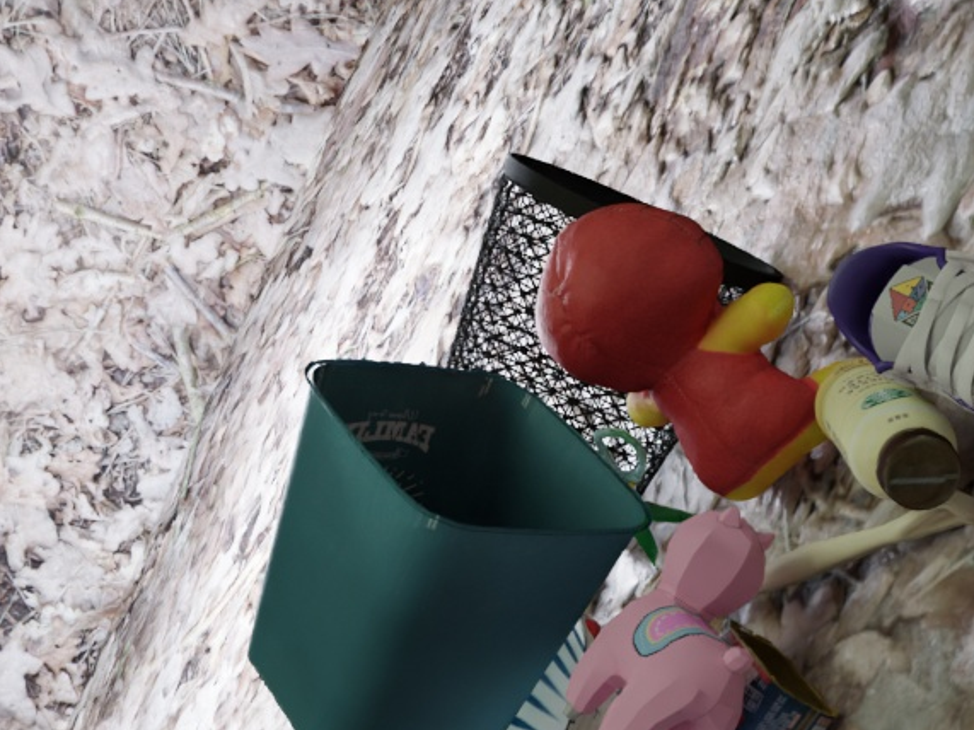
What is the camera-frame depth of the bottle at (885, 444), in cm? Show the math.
Edge pixels: (838, 362), (941, 505)
True size across the line of sight ≈ 9.8 cm
Size in pixels = √((941 − 838)² + (505 − 362)²) = 176 px
Focal length ≈ 1570 px
Depth = focal length × true size ÷ size in pixels = 1570 × 9.8 ÷ 176 = 87.4 cm
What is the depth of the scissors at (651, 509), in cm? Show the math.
Edge pixels: (595, 429), (656, 565)
True size across the line of sight ≈ 10.5 cm
Size in pixels = √((656 − 595)² + (565 − 429)²) = 149 px
Depth = focal length × true size ÷ size in pixels = 1570 × 10.5 ÷ 149 = 110.6 cm
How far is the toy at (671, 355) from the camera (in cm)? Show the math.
Edge pixels: (561, 232), (820, 444)
True size across the line of sight ≈ 21.4 cm
Size in pixels = √((820 − 561)² + (444 − 232)²) = 335 px
Depth = focal length × true size ÷ size in pixels = 1570 × 21.4 ÷ 335 = 100.3 cm
